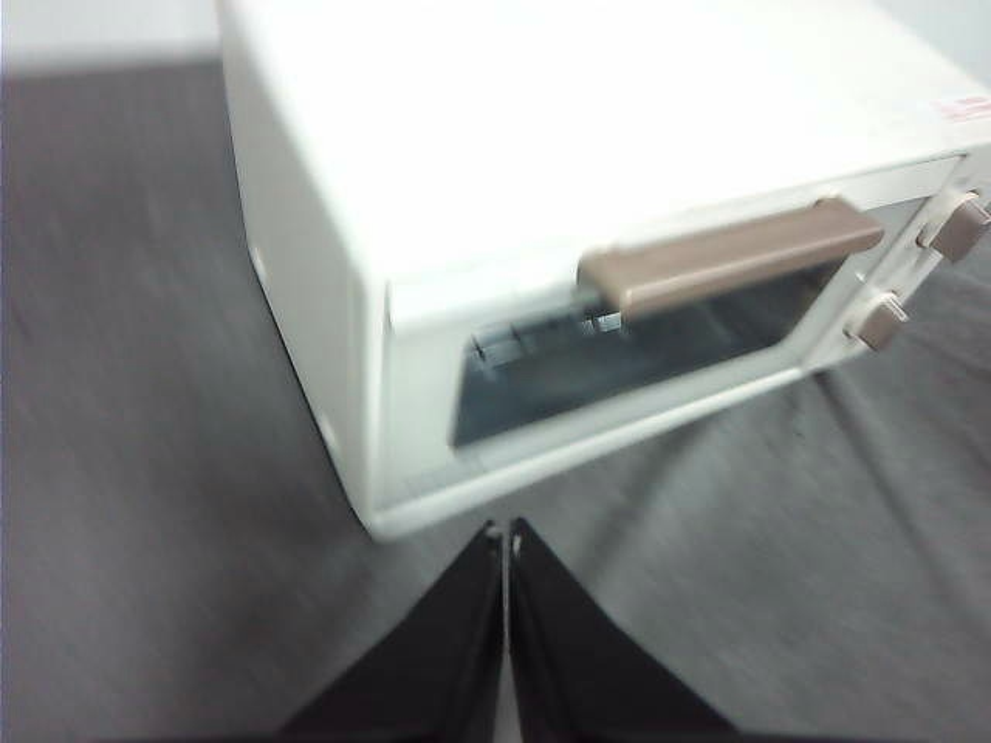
Question: Sideways distance, fingertips to the beige handle at column 697, row 267? I need it in mm. A rough figure will do. Return JSON. Use signs: + is right.
Answer: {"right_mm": 70}

Question: How far off is the beige handle at column 697, row 267 from whoever took this picture? I need it in mm. A rough figure will do. Return JSON.
Answer: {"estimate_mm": 262}

